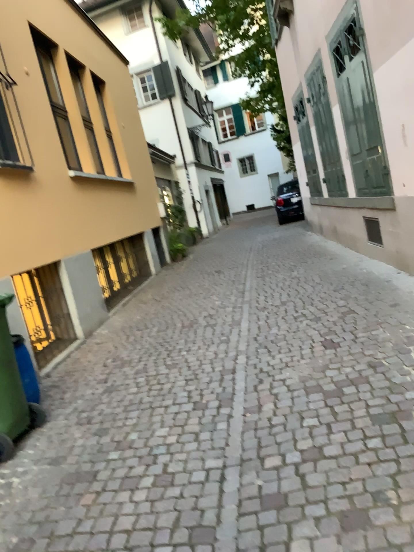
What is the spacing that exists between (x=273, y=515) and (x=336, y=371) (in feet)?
4.58

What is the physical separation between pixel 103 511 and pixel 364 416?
4.69 feet

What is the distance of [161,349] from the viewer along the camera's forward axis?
14.9 feet

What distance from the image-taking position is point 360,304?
4.52m

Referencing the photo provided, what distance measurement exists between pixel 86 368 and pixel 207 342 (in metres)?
1.19

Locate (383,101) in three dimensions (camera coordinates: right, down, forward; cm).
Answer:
(174, -165, 451)

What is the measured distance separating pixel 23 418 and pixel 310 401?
6.33 feet

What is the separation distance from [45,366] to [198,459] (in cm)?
280

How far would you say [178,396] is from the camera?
335 cm

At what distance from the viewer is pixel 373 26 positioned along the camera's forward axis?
13.7 ft

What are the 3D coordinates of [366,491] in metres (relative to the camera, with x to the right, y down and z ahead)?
(0.68, 0.93, 1.93)

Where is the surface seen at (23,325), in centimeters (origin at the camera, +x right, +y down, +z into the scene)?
(-158, 48, 400)

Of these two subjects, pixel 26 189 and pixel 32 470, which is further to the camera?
pixel 26 189

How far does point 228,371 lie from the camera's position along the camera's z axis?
367 cm

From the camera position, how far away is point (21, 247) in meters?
4.61

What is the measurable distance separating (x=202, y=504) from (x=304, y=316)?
2706 mm

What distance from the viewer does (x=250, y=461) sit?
2371mm

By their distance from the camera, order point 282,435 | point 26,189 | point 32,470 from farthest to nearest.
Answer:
point 26,189, point 32,470, point 282,435

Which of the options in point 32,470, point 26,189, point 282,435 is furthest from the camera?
point 26,189

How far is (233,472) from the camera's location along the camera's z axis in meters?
2.31

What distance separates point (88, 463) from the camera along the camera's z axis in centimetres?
267

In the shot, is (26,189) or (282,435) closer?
(282,435)
